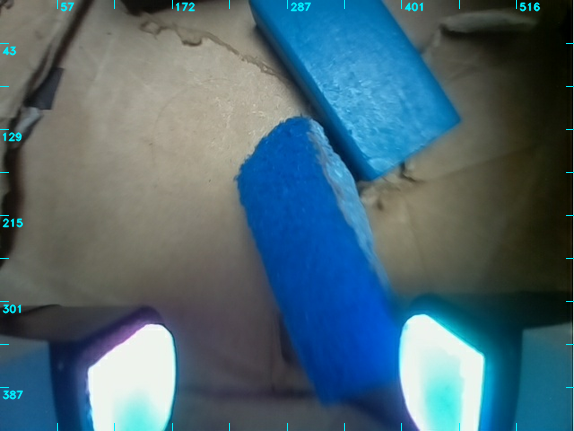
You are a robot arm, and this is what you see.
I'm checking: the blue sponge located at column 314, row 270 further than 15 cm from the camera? No
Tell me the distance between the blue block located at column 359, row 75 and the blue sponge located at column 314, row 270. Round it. 6 cm
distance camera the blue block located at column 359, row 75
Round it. 9 cm
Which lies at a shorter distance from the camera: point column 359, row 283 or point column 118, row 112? Point column 359, row 283
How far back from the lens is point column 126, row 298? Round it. 10 cm
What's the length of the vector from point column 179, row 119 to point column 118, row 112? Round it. 2 cm
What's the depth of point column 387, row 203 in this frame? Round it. 10 cm
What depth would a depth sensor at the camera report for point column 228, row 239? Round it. 10 cm
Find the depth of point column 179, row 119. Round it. 10 cm
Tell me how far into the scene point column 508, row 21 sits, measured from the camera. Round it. 10 cm
